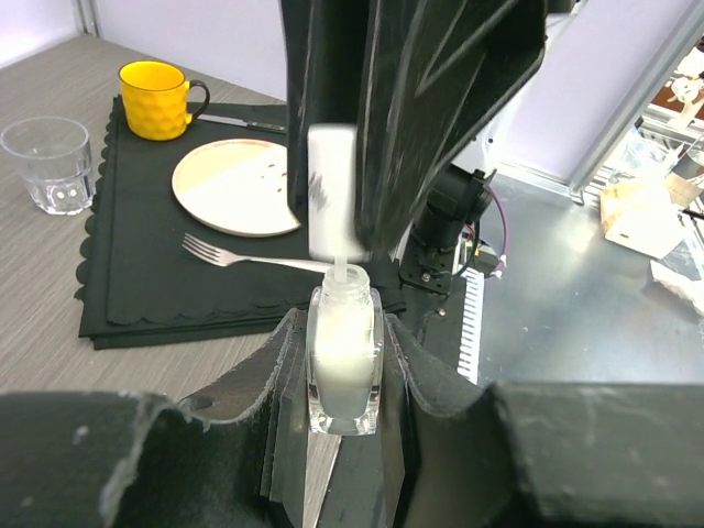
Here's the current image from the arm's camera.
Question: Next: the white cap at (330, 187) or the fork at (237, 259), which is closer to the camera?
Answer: white cap

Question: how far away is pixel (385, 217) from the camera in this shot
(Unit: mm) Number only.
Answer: 96

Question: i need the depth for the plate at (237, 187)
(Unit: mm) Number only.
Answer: 603

